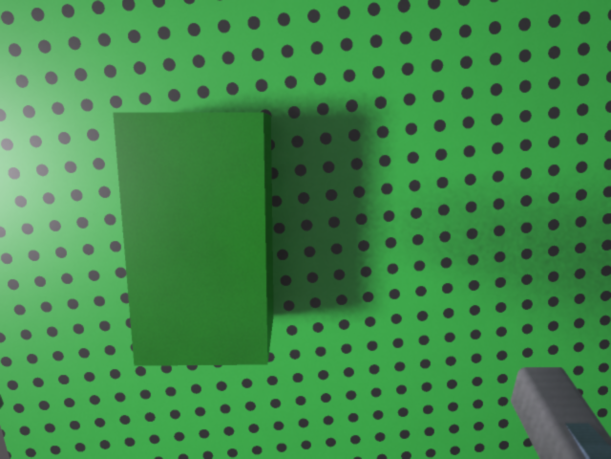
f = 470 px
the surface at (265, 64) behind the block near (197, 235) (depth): 3 cm
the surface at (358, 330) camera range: 23 cm
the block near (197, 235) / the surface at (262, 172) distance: 3 cm
